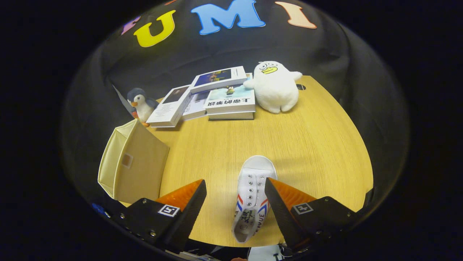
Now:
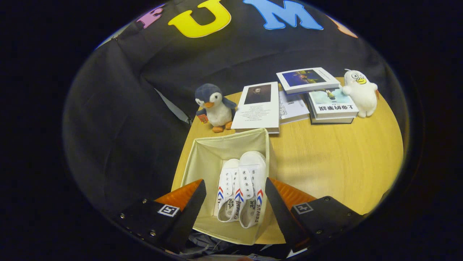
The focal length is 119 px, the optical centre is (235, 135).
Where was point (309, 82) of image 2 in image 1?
[213, 80]
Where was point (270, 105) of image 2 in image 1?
[175, 103]
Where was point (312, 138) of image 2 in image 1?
[203, 133]
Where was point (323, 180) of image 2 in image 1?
[202, 174]
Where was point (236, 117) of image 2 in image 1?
[152, 114]
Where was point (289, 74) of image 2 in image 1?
[205, 75]
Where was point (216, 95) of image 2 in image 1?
[138, 96]
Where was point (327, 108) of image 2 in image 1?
[216, 103]
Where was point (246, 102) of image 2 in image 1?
[164, 102]
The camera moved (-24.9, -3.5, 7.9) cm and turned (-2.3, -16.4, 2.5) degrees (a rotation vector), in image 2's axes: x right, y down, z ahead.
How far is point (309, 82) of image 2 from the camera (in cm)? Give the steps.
Same point in image 1: (213, 80)
Lens distortion: too large to triangulate
Estimated depth ≈ 34.2 cm
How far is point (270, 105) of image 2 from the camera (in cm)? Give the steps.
Same point in image 1: (175, 103)
Lens distortion: too large to triangulate
Estimated depth ≈ 40.6 cm
